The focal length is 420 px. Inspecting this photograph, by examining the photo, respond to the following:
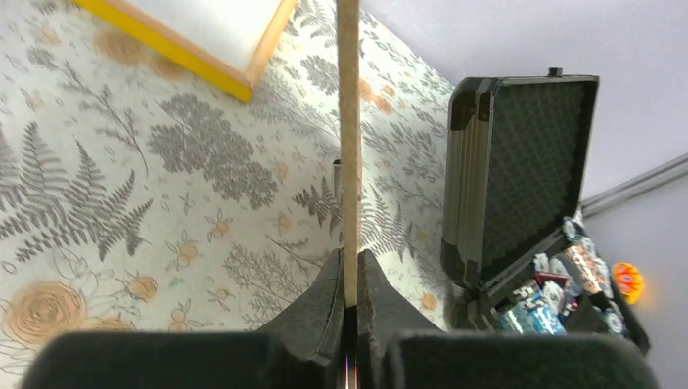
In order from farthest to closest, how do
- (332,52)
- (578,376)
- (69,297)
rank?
(332,52), (69,297), (578,376)

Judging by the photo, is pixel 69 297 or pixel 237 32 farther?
pixel 237 32

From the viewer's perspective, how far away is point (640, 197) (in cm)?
77.3

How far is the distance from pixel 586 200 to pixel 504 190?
502 mm

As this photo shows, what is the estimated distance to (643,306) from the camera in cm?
66.5

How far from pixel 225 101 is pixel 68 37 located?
136mm

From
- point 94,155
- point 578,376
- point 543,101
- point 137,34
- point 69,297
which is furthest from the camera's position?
point 543,101

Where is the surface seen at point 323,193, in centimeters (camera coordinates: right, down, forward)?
(-2.1, -0.1, 44.2)

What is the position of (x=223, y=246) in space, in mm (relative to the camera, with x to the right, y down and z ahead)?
(-99, 43, 350)

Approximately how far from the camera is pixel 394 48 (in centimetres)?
67.2

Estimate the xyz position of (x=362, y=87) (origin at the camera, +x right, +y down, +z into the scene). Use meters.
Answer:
(0.025, -0.143, 0.572)

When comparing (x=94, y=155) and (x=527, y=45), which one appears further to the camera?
(x=527, y=45)

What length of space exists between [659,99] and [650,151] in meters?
0.112

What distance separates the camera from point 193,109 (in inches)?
15.61

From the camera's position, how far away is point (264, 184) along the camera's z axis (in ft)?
1.326

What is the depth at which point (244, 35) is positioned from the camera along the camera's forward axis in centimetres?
48.3

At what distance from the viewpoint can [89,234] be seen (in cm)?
29.8

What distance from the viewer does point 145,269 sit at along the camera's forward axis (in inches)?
12.09

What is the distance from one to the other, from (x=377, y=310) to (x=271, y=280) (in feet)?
0.937

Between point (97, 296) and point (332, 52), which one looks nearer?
point (97, 296)

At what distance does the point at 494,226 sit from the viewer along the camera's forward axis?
1.522 feet

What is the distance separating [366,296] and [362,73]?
526mm

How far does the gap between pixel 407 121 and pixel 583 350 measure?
581 mm
